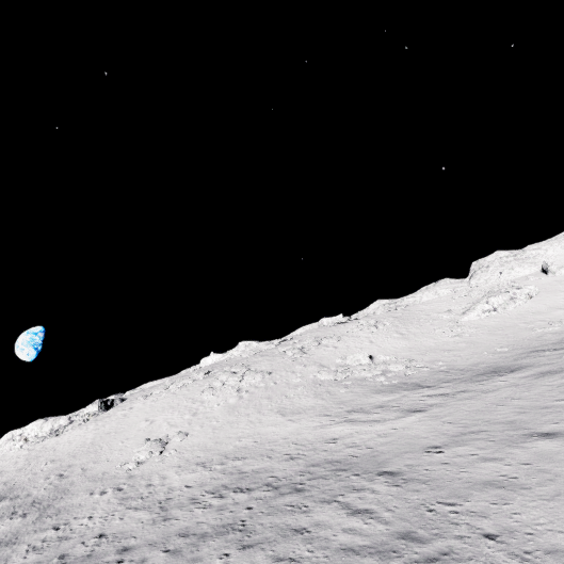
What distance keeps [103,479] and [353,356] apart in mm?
24927

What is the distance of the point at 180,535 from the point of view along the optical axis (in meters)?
13.8

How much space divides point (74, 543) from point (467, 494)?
56.1 feet

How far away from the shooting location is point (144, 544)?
45.7 ft

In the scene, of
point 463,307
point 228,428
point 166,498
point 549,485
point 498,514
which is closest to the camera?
point 498,514

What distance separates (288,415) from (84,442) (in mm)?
21427

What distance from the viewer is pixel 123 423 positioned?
1435 inches

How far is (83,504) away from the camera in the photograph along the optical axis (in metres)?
21.0

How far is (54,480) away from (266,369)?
70.0 feet

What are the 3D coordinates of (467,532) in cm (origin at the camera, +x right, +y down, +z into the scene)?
(513, 695, 963)

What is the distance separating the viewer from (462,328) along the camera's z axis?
42294 mm

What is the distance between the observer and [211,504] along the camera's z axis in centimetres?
1608

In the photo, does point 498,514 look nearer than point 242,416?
Yes

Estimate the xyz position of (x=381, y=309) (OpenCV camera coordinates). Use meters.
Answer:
(17.85, 5.15, 61.70)

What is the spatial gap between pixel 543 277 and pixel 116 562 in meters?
60.9

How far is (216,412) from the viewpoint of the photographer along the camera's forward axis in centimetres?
3234

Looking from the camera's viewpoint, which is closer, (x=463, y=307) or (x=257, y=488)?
(x=257, y=488)

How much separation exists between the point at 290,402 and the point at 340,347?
15063mm

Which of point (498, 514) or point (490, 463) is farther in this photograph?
point (490, 463)

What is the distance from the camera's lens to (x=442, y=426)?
701 inches

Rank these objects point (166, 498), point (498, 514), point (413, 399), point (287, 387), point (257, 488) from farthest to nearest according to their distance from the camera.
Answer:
point (287, 387), point (413, 399), point (166, 498), point (257, 488), point (498, 514)

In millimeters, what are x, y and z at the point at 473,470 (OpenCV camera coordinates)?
(7077, 6991, 12792)

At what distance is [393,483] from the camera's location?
1331 cm
